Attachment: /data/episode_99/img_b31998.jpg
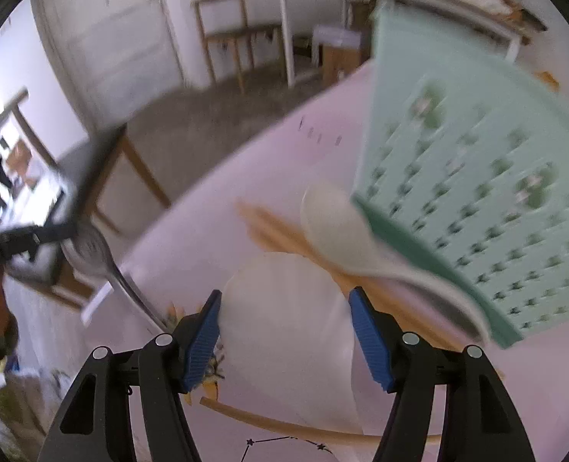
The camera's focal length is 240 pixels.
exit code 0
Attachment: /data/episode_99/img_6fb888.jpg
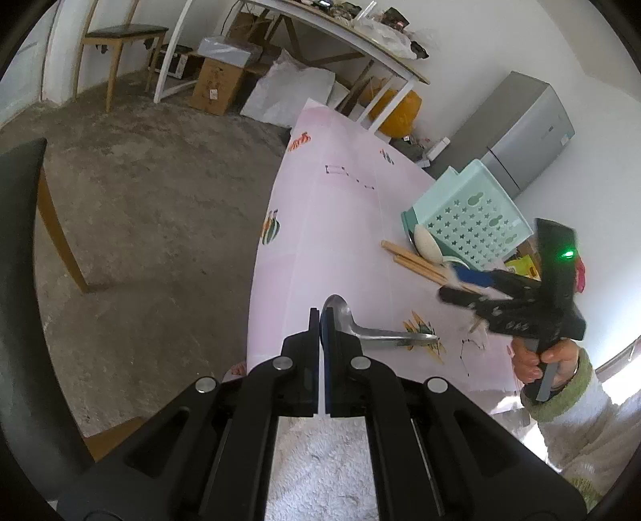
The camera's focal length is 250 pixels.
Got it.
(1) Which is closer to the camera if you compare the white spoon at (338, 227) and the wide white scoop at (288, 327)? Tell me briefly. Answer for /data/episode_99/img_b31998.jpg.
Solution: The wide white scoop is in front.
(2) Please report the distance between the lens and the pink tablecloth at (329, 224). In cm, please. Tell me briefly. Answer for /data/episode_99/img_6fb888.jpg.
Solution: That's 23.3 cm.
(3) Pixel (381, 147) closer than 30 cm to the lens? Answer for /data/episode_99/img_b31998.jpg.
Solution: Yes.
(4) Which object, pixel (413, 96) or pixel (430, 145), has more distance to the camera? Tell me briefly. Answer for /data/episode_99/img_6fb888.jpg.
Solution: Pixel (430, 145) is further.
